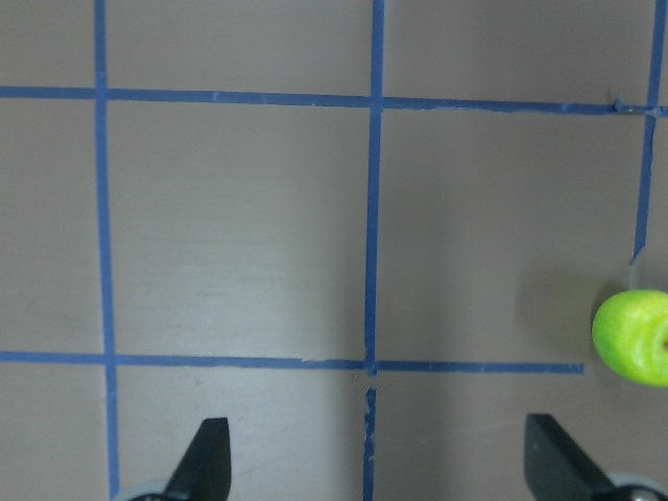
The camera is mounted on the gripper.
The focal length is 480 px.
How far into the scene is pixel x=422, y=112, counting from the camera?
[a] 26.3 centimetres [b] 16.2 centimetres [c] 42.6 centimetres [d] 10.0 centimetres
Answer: c
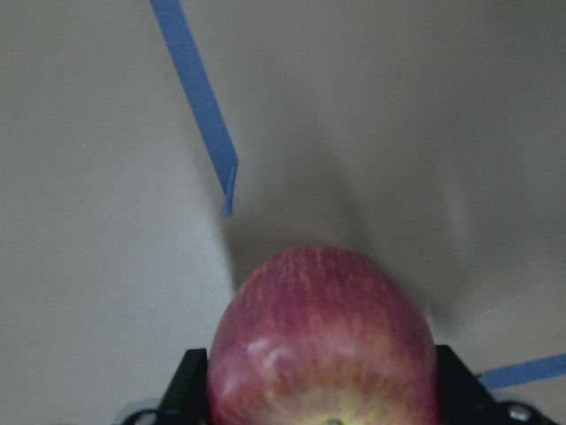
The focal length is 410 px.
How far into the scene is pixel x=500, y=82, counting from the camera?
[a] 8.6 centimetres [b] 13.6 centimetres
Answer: b
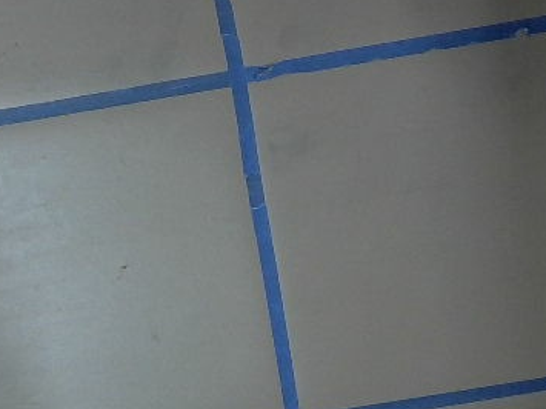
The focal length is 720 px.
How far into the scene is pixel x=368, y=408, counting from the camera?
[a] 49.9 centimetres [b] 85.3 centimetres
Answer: a
